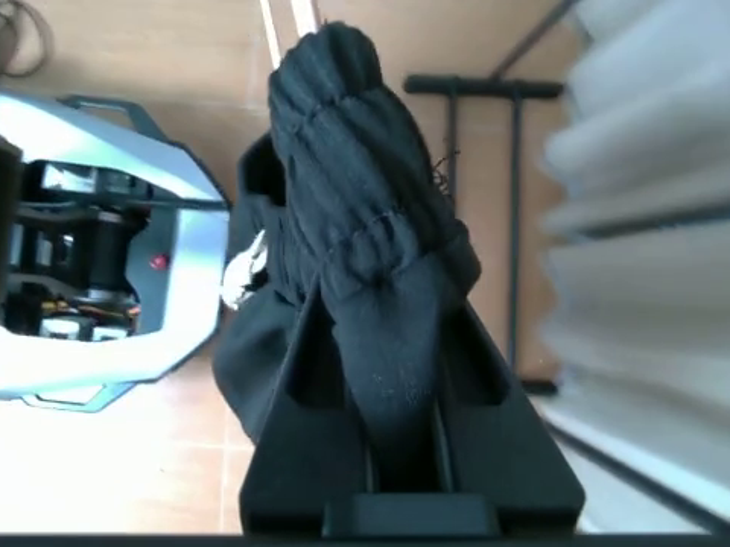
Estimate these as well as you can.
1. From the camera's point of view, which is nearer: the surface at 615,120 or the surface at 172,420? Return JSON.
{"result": "surface at 615,120"}
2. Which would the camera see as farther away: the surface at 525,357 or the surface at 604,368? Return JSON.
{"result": "surface at 525,357"}
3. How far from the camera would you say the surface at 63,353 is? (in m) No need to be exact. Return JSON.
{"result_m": 0.91}
